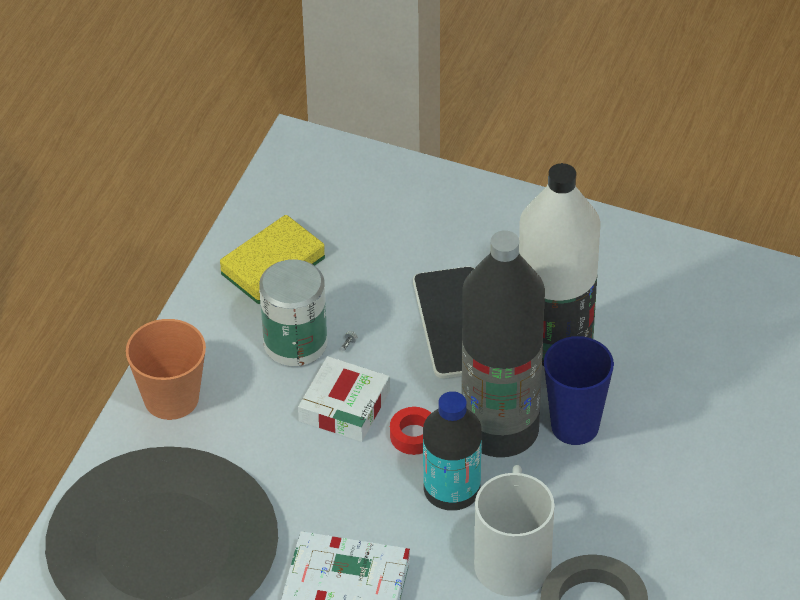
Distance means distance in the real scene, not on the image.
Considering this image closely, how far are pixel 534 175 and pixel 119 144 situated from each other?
69.5 centimetres

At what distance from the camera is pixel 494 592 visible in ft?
9.816

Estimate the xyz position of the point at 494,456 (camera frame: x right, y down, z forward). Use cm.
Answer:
(10.6, 17.5, 311.3)

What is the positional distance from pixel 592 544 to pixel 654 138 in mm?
1709

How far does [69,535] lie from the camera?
3.033 m

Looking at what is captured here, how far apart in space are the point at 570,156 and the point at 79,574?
5.953 feet

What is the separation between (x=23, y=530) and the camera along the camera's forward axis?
412.2 centimetres

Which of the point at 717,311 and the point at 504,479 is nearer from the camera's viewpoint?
the point at 504,479

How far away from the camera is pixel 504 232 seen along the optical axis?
291.6 cm

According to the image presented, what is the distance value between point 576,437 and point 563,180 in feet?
1.042

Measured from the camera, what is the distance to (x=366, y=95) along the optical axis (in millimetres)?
4368

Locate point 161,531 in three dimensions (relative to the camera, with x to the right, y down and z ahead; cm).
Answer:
(-26.1, 25.3, 304.6)

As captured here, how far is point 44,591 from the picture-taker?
3000mm

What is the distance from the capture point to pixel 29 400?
4.285 metres

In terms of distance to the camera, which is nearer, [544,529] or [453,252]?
[544,529]

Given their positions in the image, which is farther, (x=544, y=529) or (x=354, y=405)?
(x=354, y=405)

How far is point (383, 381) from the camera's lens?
3.152 m
